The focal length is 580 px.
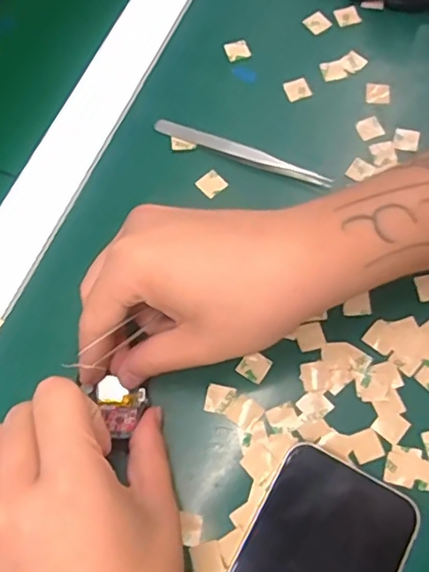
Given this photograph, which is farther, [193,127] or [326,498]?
[193,127]

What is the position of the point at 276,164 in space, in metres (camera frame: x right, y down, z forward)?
(0.038, -0.075, 0.360)

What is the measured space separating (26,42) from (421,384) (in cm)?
88.1

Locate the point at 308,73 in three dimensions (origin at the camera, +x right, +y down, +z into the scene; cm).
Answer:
(6.3, -14.2, 39.1)

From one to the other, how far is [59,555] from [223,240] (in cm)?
14.1

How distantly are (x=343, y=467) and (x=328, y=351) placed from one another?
0.205 ft

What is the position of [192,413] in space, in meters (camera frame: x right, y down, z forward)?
(-0.012, 0.069, 0.314)

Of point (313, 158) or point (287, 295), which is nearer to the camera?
point (287, 295)

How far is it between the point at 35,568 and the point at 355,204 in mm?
200

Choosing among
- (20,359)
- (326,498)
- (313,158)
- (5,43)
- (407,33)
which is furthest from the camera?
(5,43)

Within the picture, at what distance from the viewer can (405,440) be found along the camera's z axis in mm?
305

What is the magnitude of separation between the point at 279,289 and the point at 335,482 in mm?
107

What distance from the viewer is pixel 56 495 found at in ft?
0.710

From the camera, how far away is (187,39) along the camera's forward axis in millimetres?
408

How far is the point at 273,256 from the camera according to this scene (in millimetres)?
254

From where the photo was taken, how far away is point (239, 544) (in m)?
0.285

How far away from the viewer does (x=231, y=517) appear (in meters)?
0.290

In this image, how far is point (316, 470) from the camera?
0.292 metres

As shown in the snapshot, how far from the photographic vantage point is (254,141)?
0.368 metres

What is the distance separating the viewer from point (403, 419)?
308 millimetres

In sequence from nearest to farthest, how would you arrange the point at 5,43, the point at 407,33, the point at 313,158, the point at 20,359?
the point at 20,359, the point at 313,158, the point at 407,33, the point at 5,43

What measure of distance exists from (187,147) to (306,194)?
82 millimetres

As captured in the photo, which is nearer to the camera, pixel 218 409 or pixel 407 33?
pixel 218 409
